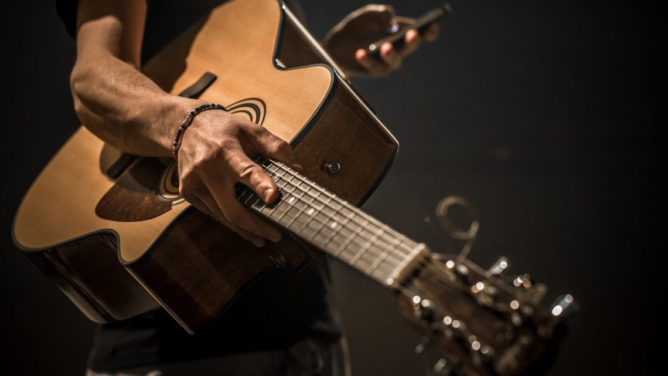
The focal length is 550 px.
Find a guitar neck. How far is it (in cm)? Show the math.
Position in the image: (333, 225)
Endpoints: (244, 186), (406, 267)
Size in pixels = √((406 − 244)² + (267 − 186)²) = 181 px
Physical size ≈ 26.0 cm
Depth = focal length × physical size ÷ size in pixels = 550 × 26.0 ÷ 181 = 79.0 cm
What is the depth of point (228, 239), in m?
0.93
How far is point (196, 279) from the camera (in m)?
0.92
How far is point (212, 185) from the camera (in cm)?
85.3
